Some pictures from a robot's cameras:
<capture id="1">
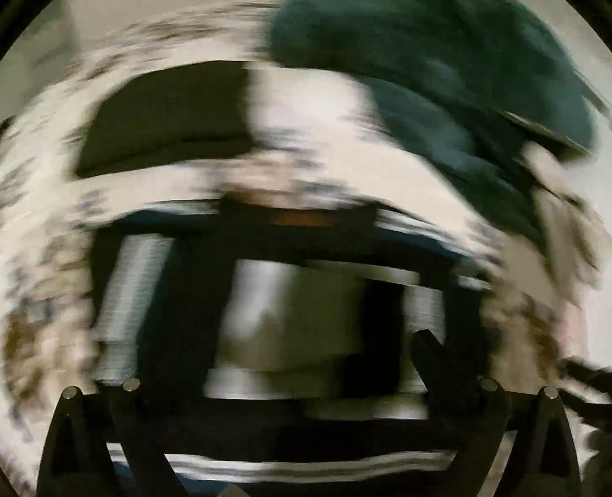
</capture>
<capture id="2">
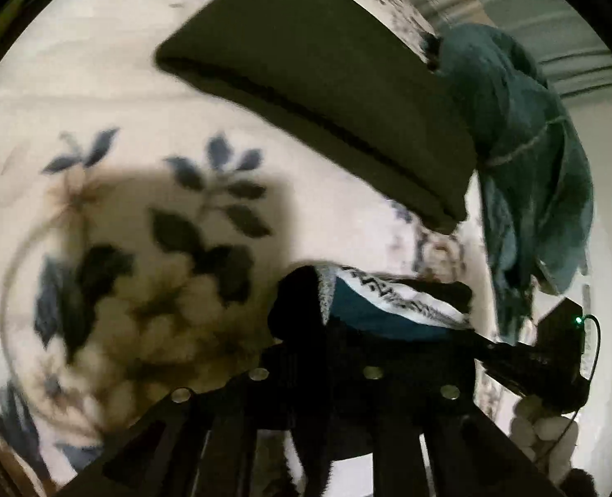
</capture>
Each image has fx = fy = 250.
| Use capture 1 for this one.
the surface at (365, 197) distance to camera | 12.6 inches |
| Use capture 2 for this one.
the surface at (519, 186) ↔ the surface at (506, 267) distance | 6.8 inches |
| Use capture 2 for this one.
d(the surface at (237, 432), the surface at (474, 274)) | 15.9 inches |
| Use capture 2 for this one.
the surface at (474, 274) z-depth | 13.3 inches |
